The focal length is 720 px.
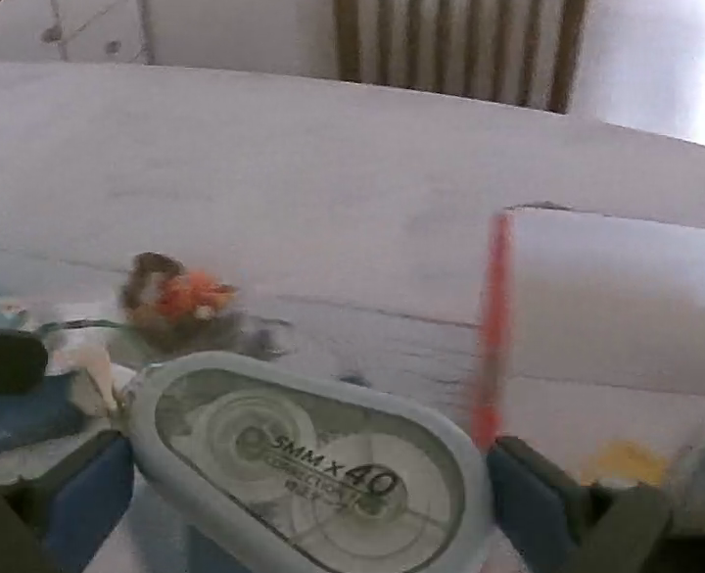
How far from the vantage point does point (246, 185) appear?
54.8 cm

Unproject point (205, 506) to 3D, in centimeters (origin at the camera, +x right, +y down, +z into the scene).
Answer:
(-2.7, 4.0, 12.8)

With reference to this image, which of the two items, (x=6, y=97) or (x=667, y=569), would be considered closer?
(x=667, y=569)

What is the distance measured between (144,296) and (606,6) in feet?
3.589

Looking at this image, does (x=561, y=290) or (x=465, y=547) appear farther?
(x=561, y=290)

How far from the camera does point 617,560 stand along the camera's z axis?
75 millimetres

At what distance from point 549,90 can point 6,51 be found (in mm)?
919

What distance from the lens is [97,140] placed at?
0.604 meters

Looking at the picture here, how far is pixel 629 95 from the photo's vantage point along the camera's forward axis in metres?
1.295

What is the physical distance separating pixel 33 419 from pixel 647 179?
483 mm

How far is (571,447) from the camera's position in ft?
1.190

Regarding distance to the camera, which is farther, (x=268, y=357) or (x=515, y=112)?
(x=515, y=112)

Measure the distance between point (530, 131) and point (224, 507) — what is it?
542mm

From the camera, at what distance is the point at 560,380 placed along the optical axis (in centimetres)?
39.5

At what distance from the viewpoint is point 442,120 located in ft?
2.042

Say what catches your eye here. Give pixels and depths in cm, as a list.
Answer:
- grey-blue correction tape dispenser [321, 486]: 13.3 cm

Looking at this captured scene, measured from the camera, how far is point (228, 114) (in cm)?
63.4

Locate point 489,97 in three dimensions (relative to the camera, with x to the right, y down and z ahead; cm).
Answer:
(25.7, -35.1, 131.5)
